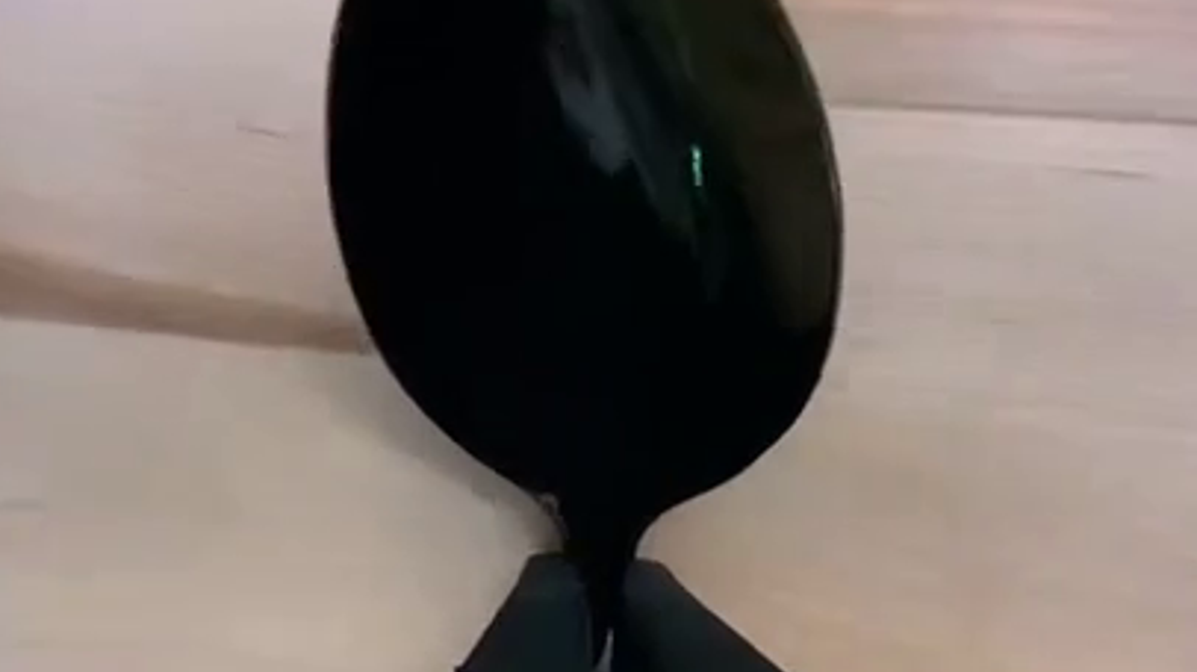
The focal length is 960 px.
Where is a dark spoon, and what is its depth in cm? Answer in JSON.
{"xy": [588, 193], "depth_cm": 8.7}
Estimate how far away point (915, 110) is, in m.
0.088
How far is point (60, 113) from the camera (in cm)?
9.3
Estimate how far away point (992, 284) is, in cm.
9.5
